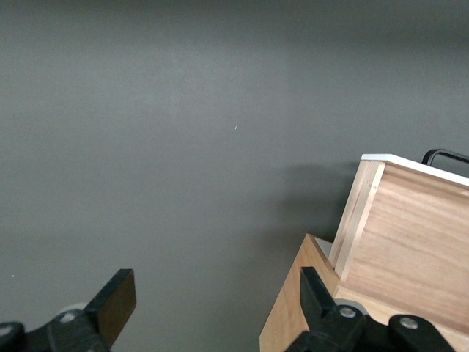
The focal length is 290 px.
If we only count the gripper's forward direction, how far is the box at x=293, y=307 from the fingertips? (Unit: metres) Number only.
0.317
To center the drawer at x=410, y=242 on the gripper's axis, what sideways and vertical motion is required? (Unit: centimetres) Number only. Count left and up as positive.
-28.6, -6.3
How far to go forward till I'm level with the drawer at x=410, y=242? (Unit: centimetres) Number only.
27.9
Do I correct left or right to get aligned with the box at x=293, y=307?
right
